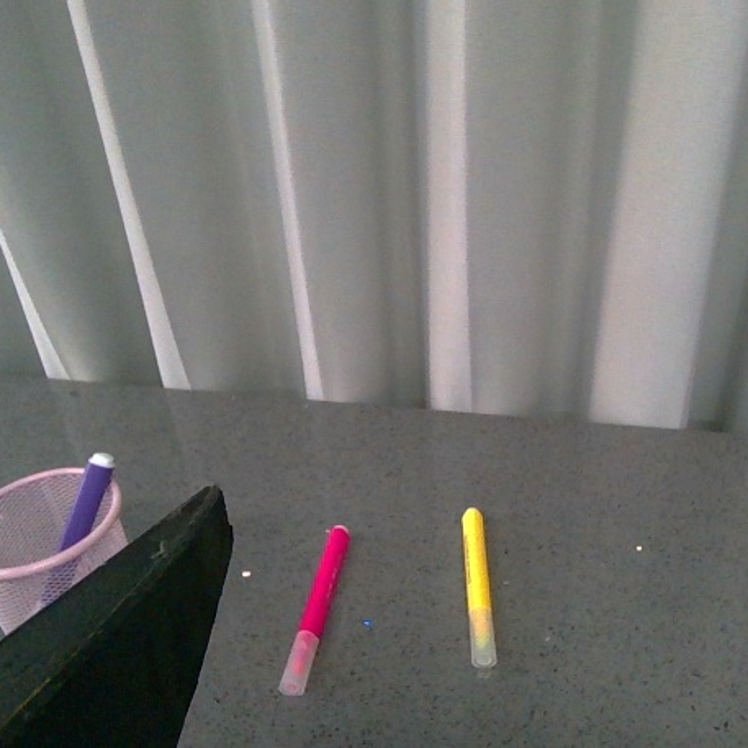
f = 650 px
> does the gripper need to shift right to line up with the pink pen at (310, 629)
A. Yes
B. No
B. No
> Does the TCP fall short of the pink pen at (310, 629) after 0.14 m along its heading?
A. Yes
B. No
A. Yes
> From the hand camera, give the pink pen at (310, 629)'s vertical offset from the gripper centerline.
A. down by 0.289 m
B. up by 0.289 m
A. down by 0.289 m
